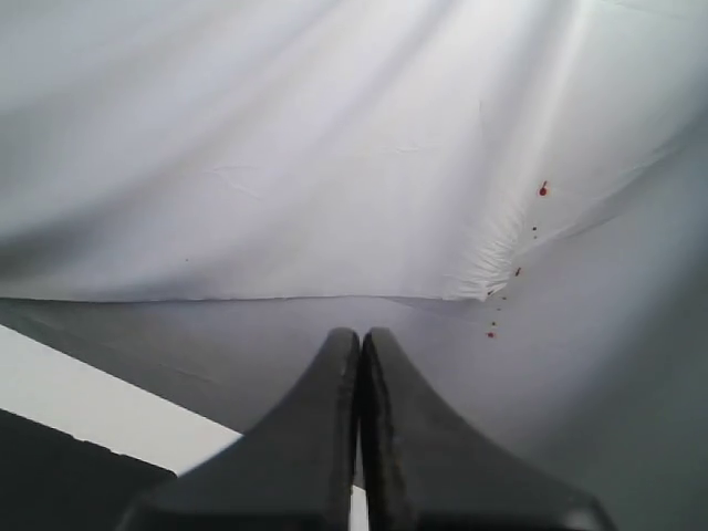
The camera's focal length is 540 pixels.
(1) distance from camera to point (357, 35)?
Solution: Roughly 85.9 centimeters from the viewpoint.
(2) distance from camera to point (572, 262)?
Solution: Roughly 89.1 centimeters from the viewpoint.
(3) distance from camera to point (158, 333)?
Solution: Roughly 107.0 centimeters from the viewpoint.
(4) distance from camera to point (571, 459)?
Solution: Roughly 95.2 centimeters from the viewpoint.
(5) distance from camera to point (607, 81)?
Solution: Roughly 81.3 centimeters from the viewpoint.
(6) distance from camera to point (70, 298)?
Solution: Roughly 109.1 centimeters from the viewpoint.
